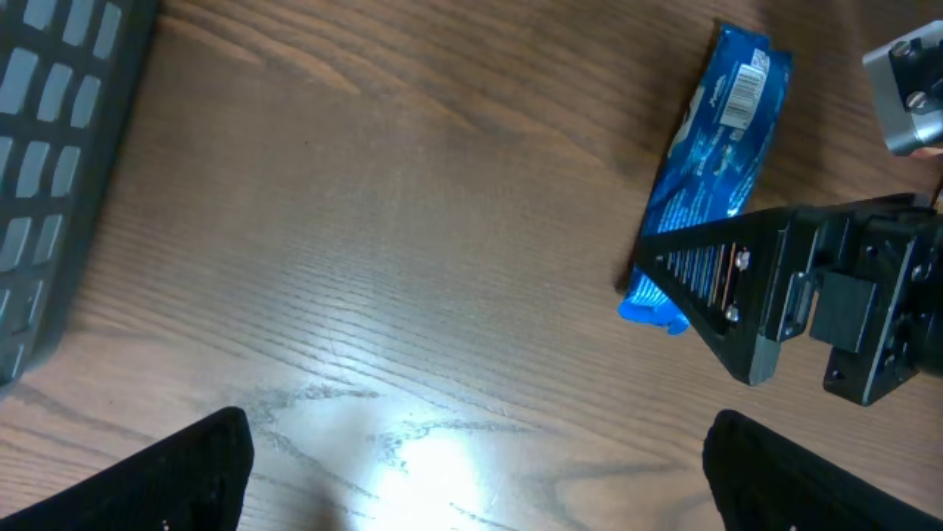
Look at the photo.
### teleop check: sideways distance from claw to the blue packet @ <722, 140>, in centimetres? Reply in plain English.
The horizontal offset in the image from the tool tip to the blue packet @ <722, 140> is 15.1 cm right.

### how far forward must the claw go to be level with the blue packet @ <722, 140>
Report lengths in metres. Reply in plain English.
The blue packet @ <722, 140> lies ahead of the gripper tips, along the gripper axis, by 0.226 m.

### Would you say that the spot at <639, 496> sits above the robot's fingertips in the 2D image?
No.

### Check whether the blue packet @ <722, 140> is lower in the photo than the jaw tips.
No.

